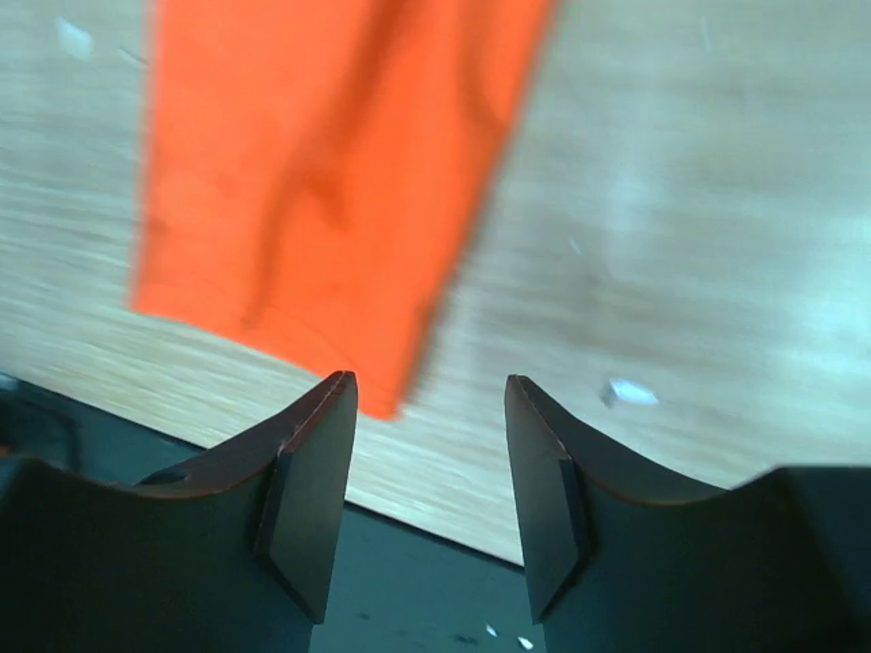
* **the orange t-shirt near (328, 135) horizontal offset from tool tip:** 45 millimetres to the left
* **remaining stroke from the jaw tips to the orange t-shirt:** 127 millimetres
